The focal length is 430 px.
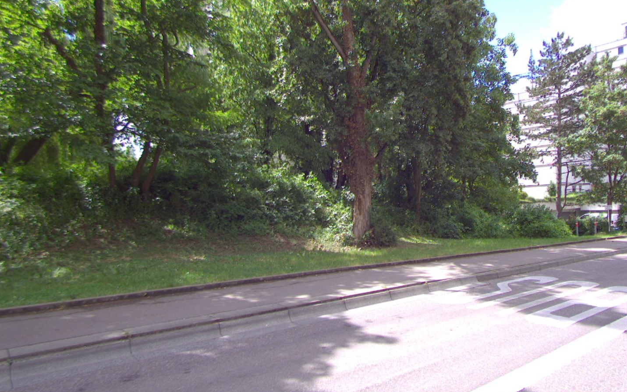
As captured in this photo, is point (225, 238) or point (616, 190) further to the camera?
point (616, 190)

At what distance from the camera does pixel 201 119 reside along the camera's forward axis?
546 inches

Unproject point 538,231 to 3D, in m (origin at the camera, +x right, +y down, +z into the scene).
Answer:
(10.72, 1.63, 20.10)

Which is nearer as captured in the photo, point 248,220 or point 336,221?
point 248,220

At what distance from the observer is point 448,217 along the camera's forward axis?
19652mm

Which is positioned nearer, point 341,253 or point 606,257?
point 341,253

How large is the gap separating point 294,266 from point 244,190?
6.30 meters

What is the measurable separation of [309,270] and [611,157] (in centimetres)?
2080

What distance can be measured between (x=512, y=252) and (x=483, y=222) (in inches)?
368

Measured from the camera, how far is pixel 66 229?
11203mm

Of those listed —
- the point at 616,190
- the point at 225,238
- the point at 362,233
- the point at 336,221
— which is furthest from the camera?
the point at 616,190

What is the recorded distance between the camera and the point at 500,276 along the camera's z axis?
8956 mm

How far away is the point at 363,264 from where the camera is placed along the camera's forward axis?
9320mm

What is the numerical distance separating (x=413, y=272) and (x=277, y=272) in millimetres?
2763

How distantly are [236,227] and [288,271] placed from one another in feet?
17.1

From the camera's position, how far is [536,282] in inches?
323

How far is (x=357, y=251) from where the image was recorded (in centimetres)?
1120

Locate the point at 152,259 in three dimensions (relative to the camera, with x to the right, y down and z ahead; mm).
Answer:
(-3616, 1388, 10006)

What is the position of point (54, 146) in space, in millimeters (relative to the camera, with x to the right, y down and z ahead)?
(-13092, -2424, 22839)

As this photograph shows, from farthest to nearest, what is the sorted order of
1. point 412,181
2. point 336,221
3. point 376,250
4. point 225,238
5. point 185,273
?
point 412,181, point 336,221, point 225,238, point 376,250, point 185,273

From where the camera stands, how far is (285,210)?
48.8 feet

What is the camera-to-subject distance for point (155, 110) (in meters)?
10.4

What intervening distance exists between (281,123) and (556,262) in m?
17.7
